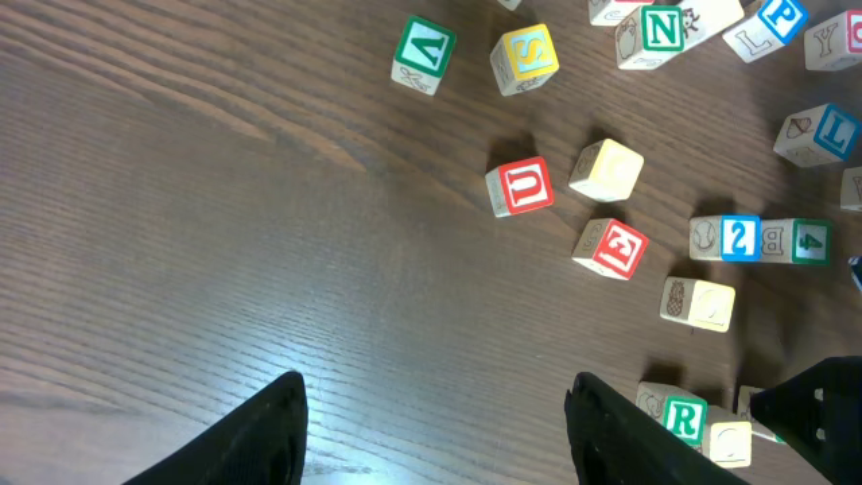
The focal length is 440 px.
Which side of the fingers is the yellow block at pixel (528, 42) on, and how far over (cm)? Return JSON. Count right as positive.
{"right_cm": 5.7}
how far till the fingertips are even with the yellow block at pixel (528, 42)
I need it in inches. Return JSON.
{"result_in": 8.7}
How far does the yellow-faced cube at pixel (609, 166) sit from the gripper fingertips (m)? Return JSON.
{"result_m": 0.223}
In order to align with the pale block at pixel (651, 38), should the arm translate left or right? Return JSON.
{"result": "right"}
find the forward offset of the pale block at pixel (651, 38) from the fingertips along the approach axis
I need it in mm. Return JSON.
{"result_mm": 235}
